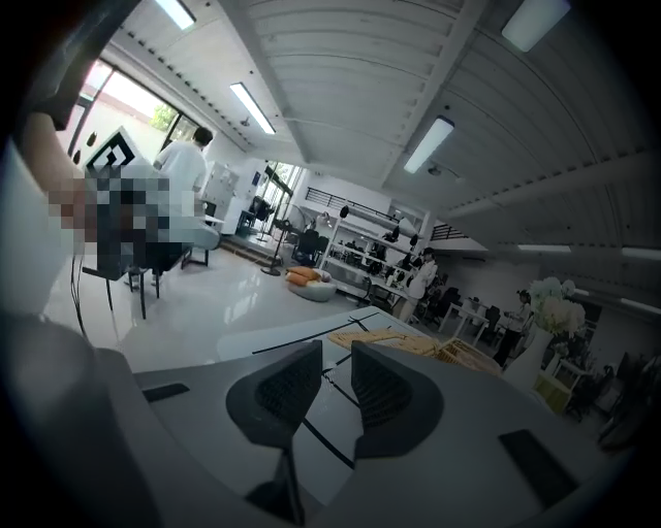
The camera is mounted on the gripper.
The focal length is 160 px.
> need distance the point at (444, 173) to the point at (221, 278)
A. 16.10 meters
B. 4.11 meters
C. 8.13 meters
B
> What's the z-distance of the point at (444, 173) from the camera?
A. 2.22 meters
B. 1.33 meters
A
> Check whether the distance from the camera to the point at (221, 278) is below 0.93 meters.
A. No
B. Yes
A
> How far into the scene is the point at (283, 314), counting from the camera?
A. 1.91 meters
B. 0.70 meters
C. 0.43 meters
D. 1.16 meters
A
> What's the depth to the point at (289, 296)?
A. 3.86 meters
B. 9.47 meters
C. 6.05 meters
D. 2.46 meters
D
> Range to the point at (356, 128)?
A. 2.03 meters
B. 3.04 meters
A
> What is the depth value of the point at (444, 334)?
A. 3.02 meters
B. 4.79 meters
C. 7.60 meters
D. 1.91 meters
A
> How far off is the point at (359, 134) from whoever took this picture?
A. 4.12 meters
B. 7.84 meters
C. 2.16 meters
C
